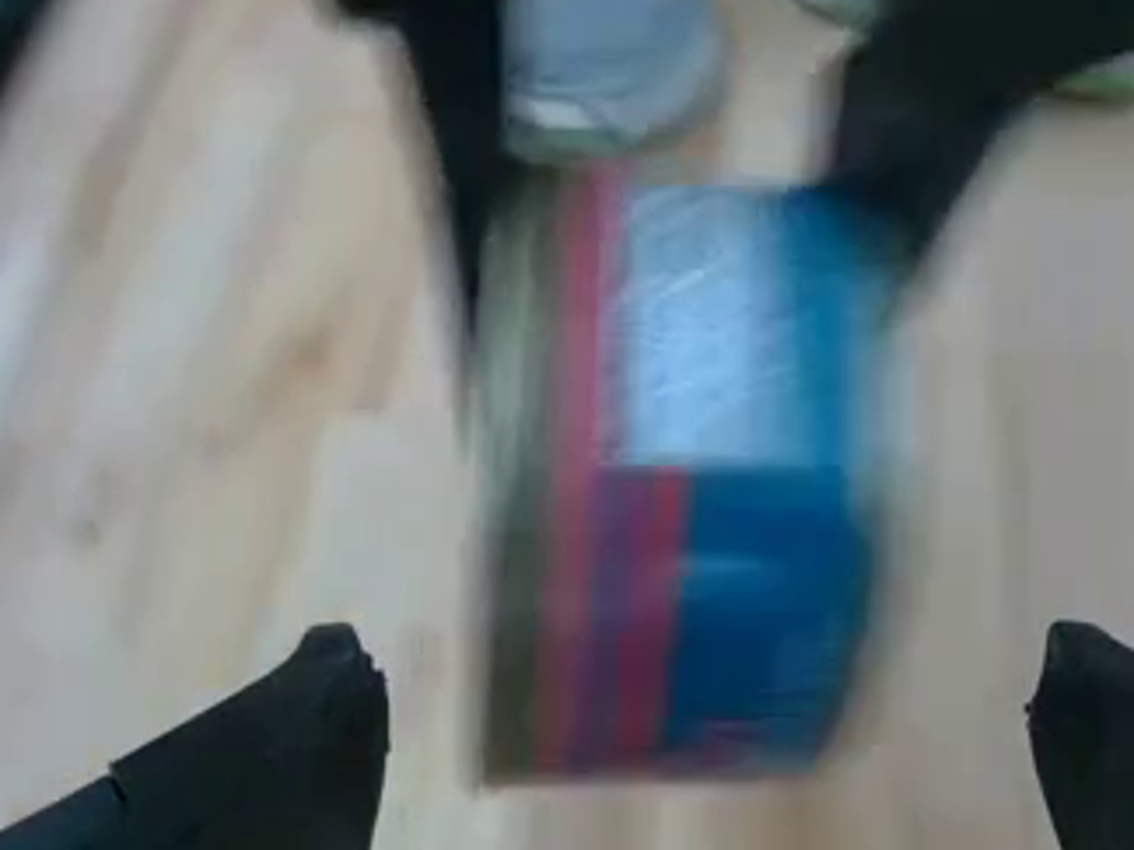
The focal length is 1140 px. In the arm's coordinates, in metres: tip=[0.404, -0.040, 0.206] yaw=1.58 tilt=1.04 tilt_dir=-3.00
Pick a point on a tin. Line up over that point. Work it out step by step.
Tin: at (677, 480)
Spot straight below the gripper: (743, 797)
Offset right in the picture ≈ -0.001 m
Offset up in the picture ≈ 0.022 m
Picture right, in the arm's axes = (cos(yaw), sin(yaw)) = (cos(1.58), sin(1.58)) = (-0.009, 1.000)
Picture up, in the arm's axes = (-sin(yaw), cos(yaw)) = (-1.000, -0.009)
Move = offset right × picture right + offset up × picture up = -0.001 × (-0.009, 1.000) + 0.022 × (-1.000, -0.009) = (-0.022, -0.001) m
New position = tip + move = (0.404, -0.040) + (-0.022, -0.001) = (0.382, -0.041) m
Length of the move = √((-0.022)² + (-0.001)²) = 0.022 m
Lined up before the move (within 0.02 m)? 0.022 ≥ 0.02, so no
